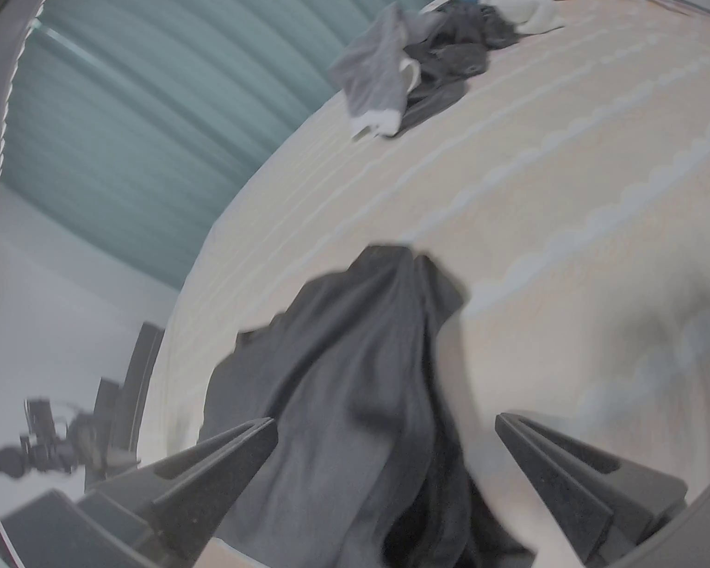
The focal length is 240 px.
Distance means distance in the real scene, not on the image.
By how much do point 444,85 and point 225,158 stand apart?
5.462 ft

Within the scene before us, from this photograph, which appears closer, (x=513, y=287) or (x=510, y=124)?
(x=513, y=287)

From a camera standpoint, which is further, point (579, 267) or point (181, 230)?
point (181, 230)

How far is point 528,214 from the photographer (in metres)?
0.12

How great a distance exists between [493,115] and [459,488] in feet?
0.96

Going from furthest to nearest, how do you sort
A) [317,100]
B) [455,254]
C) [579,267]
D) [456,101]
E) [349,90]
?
[317,100] > [349,90] > [456,101] > [455,254] > [579,267]

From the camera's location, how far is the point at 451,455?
0.09m

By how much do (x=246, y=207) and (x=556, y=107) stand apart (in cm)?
87.7

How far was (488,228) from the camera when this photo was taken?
0.14m

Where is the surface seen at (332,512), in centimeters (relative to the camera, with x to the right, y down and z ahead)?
(-1.6, 12.2, 9.7)

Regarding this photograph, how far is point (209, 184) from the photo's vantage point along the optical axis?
1.55 meters

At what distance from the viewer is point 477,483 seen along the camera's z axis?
7.6 centimetres

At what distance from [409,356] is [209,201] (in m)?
2.02

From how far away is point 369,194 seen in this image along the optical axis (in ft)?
0.83

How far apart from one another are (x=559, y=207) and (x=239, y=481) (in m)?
0.20

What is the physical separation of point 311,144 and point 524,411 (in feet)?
2.32

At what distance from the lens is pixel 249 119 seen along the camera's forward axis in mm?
1282

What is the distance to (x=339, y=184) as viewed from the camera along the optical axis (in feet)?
1.06

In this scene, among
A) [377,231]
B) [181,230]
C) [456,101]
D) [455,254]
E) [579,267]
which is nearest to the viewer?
[579,267]

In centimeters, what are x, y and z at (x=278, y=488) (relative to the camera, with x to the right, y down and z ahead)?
(-5.7, 13.9, 13.0)

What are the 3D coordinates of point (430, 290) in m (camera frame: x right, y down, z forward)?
(0.042, 0.004, 0.131)

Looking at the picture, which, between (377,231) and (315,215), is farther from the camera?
(315,215)

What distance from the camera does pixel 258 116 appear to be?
1.27 metres
